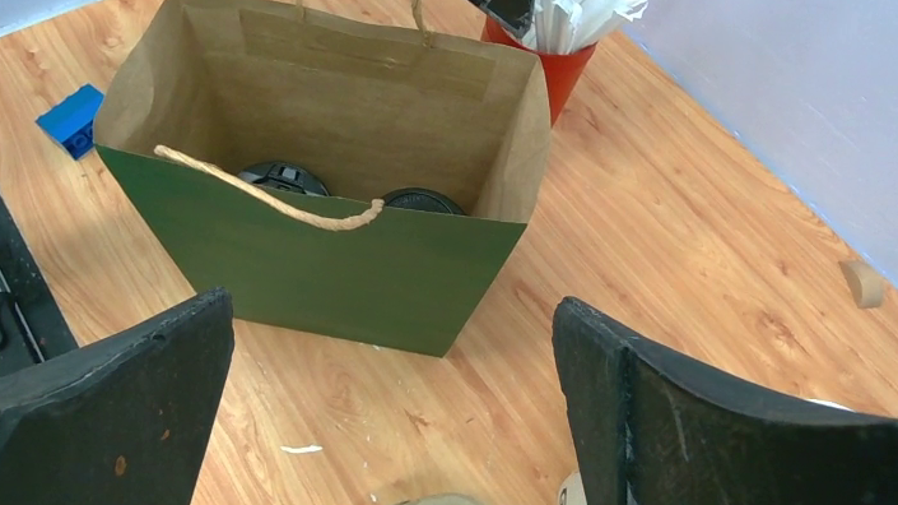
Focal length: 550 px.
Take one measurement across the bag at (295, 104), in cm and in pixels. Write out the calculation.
Real span ≈ 23.2 cm
Edge pixels: (156, 12), (511, 249)
Apparent span = sqrt((511 - 156)^2 + (249 - 12)^2) = 427 px
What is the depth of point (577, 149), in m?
0.618
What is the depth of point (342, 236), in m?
0.298
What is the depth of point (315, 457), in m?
0.457
